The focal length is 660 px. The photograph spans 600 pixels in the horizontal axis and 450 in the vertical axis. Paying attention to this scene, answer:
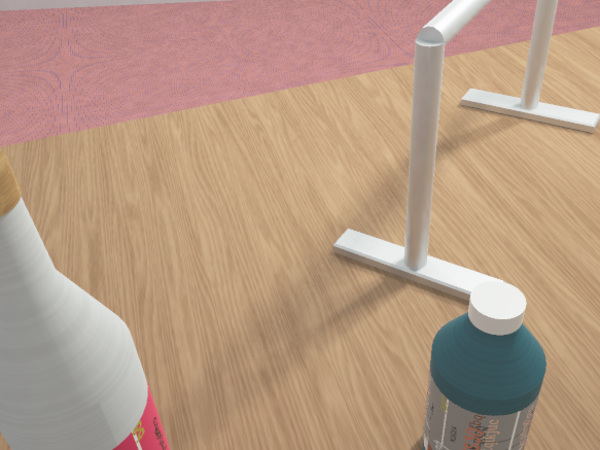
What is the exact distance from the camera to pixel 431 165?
53.7 centimetres

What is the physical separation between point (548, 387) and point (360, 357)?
14.5 cm

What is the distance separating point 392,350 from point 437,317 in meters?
0.055

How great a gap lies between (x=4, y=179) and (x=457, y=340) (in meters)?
0.265

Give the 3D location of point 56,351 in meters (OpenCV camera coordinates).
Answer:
(-0.108, 0.056, 0.284)

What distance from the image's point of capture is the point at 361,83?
919mm

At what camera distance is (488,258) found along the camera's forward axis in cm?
62.8

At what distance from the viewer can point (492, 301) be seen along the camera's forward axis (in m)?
0.374

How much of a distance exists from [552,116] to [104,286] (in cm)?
55.1

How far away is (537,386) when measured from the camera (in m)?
0.386

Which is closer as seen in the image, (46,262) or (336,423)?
(46,262)

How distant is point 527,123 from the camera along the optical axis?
811mm

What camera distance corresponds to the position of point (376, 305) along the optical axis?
0.590 metres

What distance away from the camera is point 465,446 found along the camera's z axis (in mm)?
414

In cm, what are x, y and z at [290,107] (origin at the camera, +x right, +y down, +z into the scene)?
(-1.3, -15.7, 88.2)
